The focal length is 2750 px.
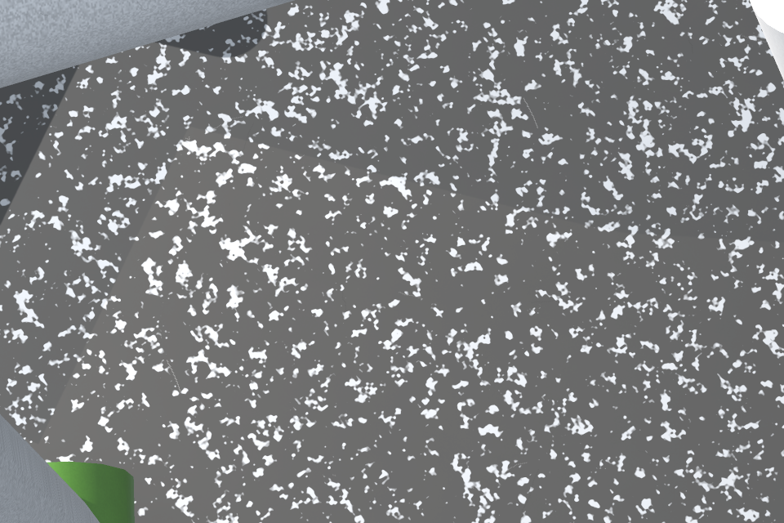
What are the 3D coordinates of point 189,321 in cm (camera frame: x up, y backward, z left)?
(-2.7, -121.5, 8.9)

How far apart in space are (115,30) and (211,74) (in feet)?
2.035

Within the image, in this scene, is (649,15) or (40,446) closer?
(40,446)

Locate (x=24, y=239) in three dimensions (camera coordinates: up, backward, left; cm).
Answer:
(1.0, -122.2, 16.4)

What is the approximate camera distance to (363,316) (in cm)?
122.0

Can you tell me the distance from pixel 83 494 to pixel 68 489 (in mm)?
54

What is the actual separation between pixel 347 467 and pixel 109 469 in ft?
0.534

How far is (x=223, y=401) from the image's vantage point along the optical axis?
1204mm

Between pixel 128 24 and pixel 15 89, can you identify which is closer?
pixel 128 24

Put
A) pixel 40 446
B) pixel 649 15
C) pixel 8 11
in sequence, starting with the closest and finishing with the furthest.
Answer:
pixel 8 11, pixel 40 446, pixel 649 15

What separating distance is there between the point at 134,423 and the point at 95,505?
147mm

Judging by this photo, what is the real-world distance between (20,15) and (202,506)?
0.594 meters

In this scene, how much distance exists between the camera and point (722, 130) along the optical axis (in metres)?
1.256

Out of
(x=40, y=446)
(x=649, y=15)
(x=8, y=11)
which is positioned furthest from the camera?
(x=649, y=15)

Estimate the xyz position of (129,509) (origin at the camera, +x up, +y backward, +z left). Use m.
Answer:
(-0.097, -1.071, 0.102)

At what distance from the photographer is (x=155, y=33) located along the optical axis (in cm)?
64.0

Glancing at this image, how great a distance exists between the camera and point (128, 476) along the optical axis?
3.528 ft

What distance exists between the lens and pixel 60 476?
105.2cm

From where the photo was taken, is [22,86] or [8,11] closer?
[8,11]

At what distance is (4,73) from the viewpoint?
0.626 metres

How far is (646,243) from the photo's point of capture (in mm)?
1237

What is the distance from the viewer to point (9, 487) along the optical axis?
2.983 ft

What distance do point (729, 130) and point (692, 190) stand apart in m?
0.035
